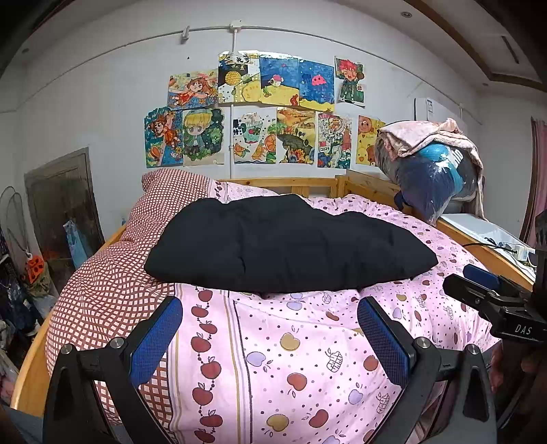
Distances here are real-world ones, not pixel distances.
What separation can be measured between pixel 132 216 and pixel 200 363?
50.8 centimetres

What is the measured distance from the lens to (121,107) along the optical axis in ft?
2.849

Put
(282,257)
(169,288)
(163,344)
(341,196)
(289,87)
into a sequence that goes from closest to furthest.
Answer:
(163,344) < (169,288) < (282,257) < (289,87) < (341,196)

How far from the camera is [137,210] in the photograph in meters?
0.514

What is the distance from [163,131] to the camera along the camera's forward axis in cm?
101.2

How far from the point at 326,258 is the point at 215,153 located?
1.060 meters

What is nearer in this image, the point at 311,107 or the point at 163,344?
the point at 163,344

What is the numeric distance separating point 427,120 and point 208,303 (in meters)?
1.881

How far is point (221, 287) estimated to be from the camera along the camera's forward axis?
0.892 feet

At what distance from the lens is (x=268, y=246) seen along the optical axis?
30.5cm

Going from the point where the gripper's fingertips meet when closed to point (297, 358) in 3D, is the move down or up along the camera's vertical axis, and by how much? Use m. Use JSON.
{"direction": "down", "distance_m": 0.081}

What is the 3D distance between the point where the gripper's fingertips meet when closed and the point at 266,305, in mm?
126

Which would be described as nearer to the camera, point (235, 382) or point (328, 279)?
point (235, 382)

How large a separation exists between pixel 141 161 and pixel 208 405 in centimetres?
133.0

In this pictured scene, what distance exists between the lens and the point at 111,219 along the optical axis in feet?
3.773

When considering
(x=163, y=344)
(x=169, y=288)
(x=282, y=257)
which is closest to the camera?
(x=163, y=344)

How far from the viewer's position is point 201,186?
0.624 m

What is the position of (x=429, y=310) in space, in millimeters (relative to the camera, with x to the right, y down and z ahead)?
(257, 117, 253)

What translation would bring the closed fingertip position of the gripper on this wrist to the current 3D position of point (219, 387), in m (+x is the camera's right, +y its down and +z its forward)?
(-0.042, 0.089, 0.010)

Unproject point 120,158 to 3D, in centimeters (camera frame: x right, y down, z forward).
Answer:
(-93.5, -49.9, 100.7)

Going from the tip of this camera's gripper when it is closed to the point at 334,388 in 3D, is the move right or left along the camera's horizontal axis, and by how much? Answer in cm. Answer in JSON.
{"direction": "right", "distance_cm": 6.2}

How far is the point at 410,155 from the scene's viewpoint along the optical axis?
64.3 cm

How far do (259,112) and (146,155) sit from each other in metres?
0.726

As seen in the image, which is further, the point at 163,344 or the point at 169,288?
the point at 169,288

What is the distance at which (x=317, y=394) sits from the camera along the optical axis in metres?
0.150

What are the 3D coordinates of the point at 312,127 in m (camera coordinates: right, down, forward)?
(0.264, -0.692, 1.177)

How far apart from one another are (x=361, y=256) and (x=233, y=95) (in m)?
1.149
